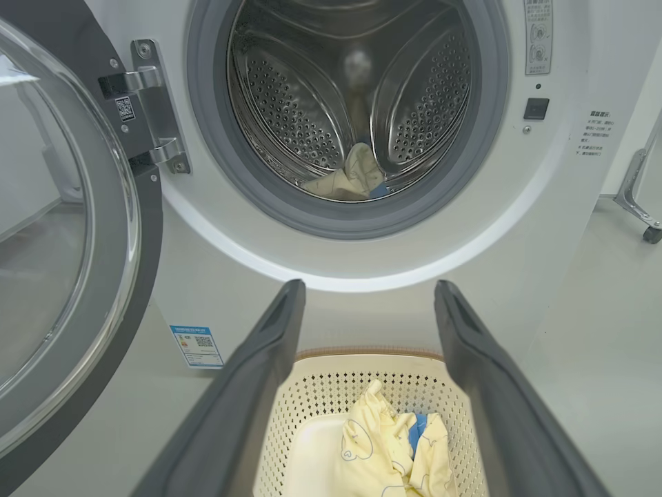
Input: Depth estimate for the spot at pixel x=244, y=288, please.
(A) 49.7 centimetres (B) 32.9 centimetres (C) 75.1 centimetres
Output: (A) 49.7 centimetres
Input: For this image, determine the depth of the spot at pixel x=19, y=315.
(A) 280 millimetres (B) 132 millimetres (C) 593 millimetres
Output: (A) 280 millimetres
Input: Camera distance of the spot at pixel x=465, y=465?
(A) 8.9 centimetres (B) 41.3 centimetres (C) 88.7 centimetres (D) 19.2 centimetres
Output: (B) 41.3 centimetres
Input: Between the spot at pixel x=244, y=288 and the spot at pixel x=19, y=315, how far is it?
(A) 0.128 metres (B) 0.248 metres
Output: (B) 0.248 metres
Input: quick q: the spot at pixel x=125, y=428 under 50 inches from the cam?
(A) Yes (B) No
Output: (A) Yes
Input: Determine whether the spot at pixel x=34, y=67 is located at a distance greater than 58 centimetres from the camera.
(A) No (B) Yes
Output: (A) No
